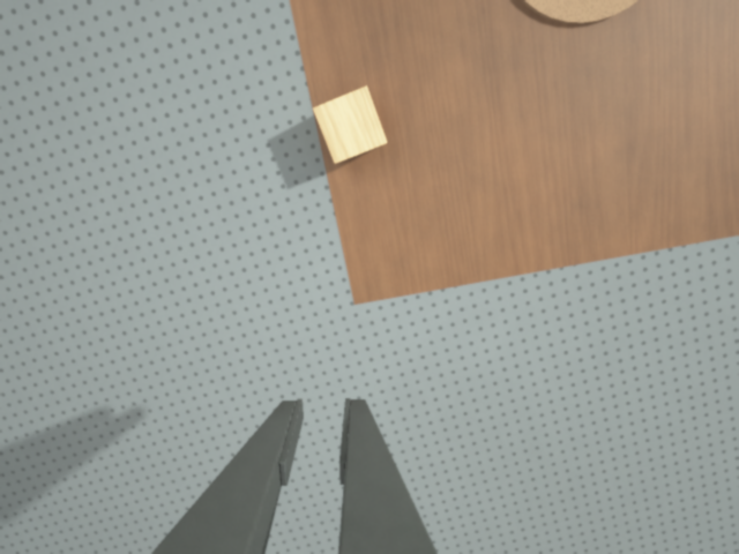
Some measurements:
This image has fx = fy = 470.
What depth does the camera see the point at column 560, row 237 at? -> 0.287 m.
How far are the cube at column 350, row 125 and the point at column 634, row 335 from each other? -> 0.224 m.
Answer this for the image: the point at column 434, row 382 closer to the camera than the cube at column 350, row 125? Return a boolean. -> False
